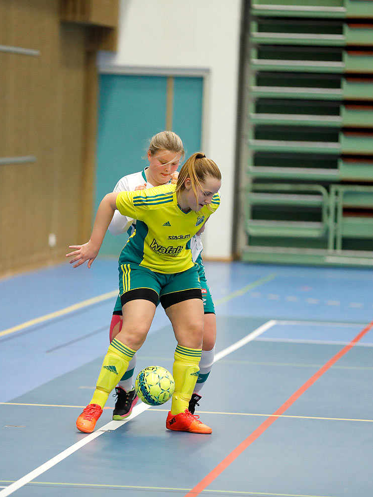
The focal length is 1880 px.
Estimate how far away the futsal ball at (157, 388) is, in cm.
984.4
